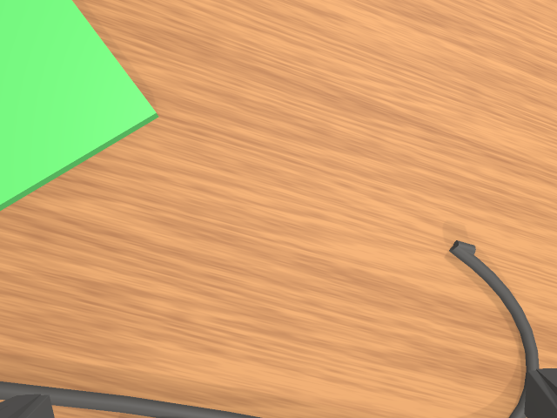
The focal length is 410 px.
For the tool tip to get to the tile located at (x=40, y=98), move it 0.127m to the left, 0.065m up and 0.129m forward.
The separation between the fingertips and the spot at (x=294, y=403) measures 0.128m.
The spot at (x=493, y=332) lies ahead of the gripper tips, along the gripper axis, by 0.129m.
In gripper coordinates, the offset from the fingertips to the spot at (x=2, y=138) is 0.141m to the left, 0.047m up and 0.119m forward.
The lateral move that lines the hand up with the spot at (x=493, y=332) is 0.099m to the right.
